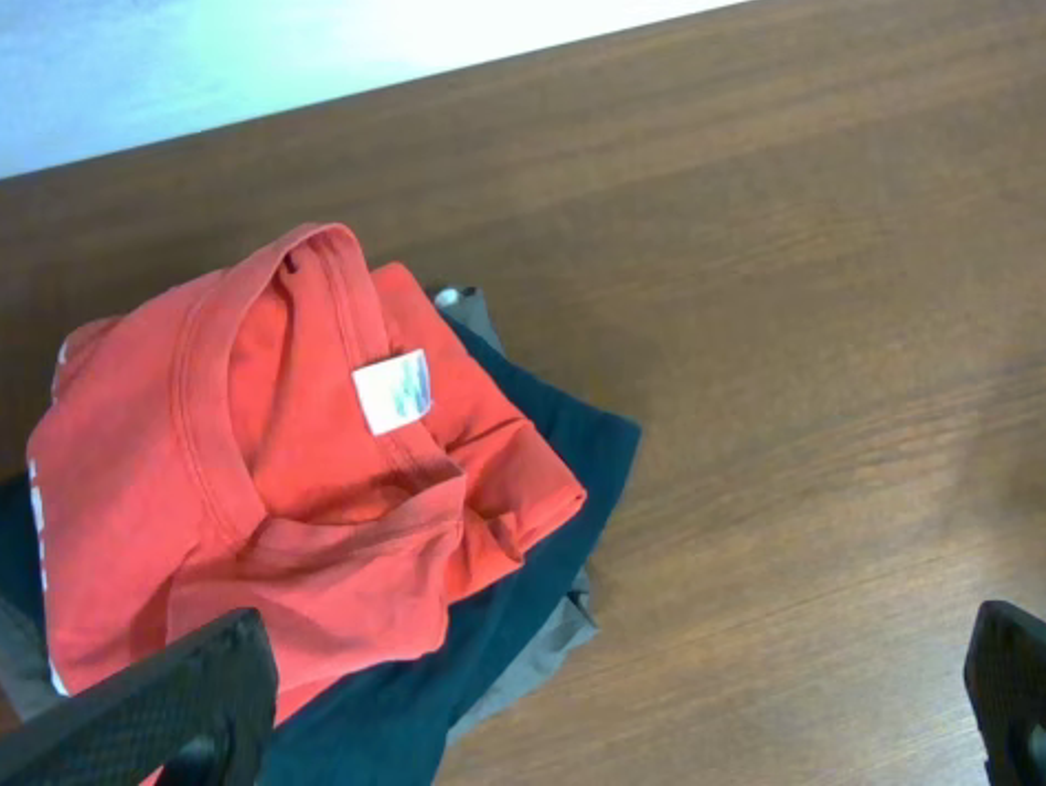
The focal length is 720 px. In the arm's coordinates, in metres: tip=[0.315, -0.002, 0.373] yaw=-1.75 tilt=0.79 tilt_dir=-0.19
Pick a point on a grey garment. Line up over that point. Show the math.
Grey garment: at (559, 639)
Going straight down, the gripper lands at: (615, 640)
Error right in the picture ≈ -0.034 m
Error up in the picture ≈ 0.000 m
Picture right, in the arm's axes = (cos(yaw), sin(yaw)) = (cos(-1.75), sin(-1.75)) = (-0.178, -0.984)
Picture up, in the arm's axes = (-sin(yaw), cos(yaw)) = (0.984, -0.178)
Move = error right · picture right + error up · picture up = -0.034 · (-0.178, -0.984) + 0.000 · (0.984, -0.178) = (0.006, 0.033) m
Goal = tip + move = (0.315, -0.002) + (0.006, 0.033) = (0.321, 0.031) m
Length of the move = √(0.006² + 0.033²) = 0.034 m
Lined up before the move (within 0.02 m)? 0.034 ≥ 0.02, so no
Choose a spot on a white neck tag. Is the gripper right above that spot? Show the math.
White neck tag: at (396, 394)
Going straight down, the gripper lands at: (615, 640)
Error right in the picture ≈ -0.112 m
Error up in the picture ≈ 0.116 m
Picture right, in the arm's axes = (cos(yaw), sin(yaw)) = (cos(-1.75), sin(-1.75)) = (-0.178, -0.984)
Picture up, in the arm's axes = (-sin(yaw), cos(yaw)) = (0.984, -0.178)
Move = error right · picture right + error up · picture up = -0.112 · (-0.178, -0.984) + 0.116 · (0.984, -0.178) = (0.134, 0.090) m
Goal = tip + move = (0.315, -0.002) + (0.134, 0.090) = (0.449, 0.088) m
Length of the move = √(0.134² + 0.090²) = 0.161 m
Lined up (within 0.02 m)? 0.161 ≥ 0.02, so no
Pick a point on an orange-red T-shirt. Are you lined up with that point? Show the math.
Orange-red T-shirt: at (228, 500)
Going straight down, the gripper lands at: (615, 640)
Error right in the picture ≈ -0.178 m
Error up in the picture ≈ 0.057 m
Picture right, in the arm's axes = (cos(yaw), sin(yaw)) = (cos(-1.75), sin(-1.75)) = (-0.178, -0.984)
Picture up, in the arm's axes = (-sin(yaw), cos(yaw)) = (0.984, -0.178)
Move = error right · picture right + error up · picture up = -0.178 · (-0.178, -0.984) + 0.057 · (0.984, -0.178) = (0.088, 0.165) m
Goal = tip + move = (0.315, -0.002) + (0.088, 0.165) = (0.403, 0.163) m
Length of the move = √(0.088² + 0.165²) = 0.187 m
Lined up (within 0.02 m)? 0.187 ≥ 0.02, so no
